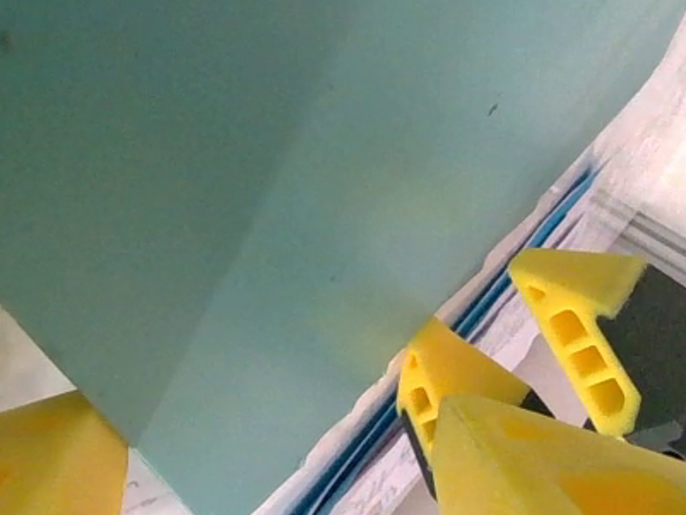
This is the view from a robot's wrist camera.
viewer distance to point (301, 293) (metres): 0.150
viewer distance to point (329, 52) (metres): 0.098
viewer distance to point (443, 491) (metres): 0.095
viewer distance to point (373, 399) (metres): 0.299
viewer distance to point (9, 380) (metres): 0.095
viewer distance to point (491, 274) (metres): 0.334
